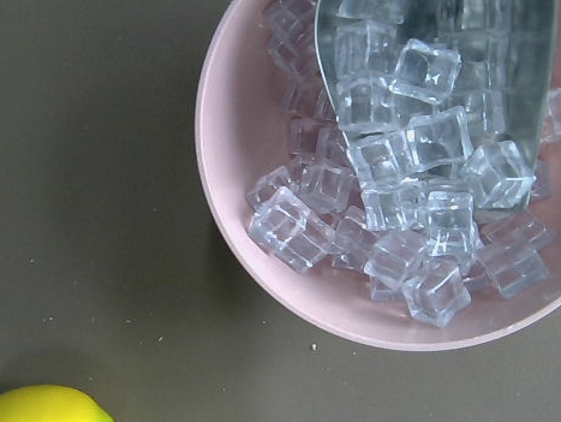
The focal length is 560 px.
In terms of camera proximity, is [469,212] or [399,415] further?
[399,415]

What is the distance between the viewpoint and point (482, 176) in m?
0.254

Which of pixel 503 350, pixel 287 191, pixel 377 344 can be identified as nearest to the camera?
pixel 377 344

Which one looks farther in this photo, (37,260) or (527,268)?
(37,260)

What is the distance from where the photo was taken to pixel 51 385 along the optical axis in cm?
33.8

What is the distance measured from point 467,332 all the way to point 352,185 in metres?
0.092

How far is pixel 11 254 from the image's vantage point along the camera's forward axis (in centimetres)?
35.8

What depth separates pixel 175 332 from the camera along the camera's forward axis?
35.6 centimetres

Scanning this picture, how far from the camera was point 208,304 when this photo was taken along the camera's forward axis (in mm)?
355

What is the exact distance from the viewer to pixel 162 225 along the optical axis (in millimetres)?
354

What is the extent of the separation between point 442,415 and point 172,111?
0.258m

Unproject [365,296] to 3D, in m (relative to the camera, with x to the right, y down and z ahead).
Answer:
(0.045, 0.046, 0.297)

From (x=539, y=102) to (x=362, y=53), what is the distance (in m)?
0.081

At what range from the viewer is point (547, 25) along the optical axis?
23.4cm

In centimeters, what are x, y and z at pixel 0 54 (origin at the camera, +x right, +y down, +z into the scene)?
(-17.9, -10.0, 35.3)

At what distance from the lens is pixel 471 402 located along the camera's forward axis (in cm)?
35.1

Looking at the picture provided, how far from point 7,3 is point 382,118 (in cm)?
25.5

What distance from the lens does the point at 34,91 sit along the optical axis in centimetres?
35.3

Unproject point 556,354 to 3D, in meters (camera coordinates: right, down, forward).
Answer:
(0.172, 0.089, 0.347)

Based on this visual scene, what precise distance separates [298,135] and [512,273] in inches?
5.41

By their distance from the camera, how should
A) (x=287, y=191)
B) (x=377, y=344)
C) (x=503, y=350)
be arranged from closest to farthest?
(x=377, y=344)
(x=287, y=191)
(x=503, y=350)

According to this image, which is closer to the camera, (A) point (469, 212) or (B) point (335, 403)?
(A) point (469, 212)

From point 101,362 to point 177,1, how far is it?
9.28 inches
